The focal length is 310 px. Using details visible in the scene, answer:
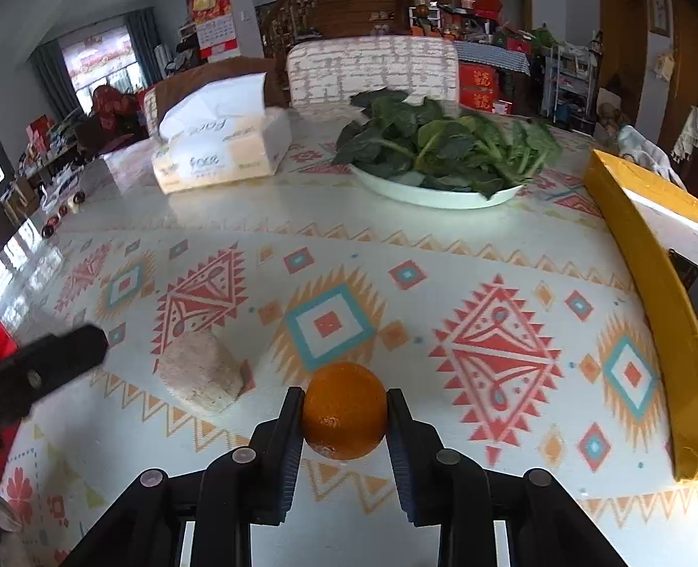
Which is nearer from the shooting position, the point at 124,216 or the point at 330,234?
the point at 330,234

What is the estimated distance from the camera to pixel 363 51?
59.3cm

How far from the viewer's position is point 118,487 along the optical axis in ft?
0.341

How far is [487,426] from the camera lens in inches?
4.67

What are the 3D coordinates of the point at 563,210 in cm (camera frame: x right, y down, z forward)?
(19.1, -7.1, 22.6)

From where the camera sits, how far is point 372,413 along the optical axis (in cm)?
9.6

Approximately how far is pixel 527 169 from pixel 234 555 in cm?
27.8

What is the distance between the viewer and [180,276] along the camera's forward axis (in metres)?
0.209

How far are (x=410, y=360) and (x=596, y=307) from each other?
0.435 ft

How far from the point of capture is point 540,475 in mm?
59

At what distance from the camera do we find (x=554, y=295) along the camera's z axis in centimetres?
16.4

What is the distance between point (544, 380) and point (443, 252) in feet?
0.334

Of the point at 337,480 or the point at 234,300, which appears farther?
the point at 234,300

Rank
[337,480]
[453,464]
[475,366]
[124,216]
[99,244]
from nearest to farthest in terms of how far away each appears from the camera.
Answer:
[453,464] < [337,480] < [475,366] < [99,244] < [124,216]

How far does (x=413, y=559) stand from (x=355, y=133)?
1.077 feet

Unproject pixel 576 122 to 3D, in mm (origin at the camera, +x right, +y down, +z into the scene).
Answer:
(2437, -1811, 2360)

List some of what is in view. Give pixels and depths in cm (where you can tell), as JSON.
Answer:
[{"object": "yellow box", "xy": [660, 295]}, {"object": "tissue box", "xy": [219, 150], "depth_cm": 26.8}, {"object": "orange", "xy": [344, 410], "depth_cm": 9.4}, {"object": "beige rough block", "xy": [201, 371], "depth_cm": 11.8}]

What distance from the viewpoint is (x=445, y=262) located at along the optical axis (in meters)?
0.189
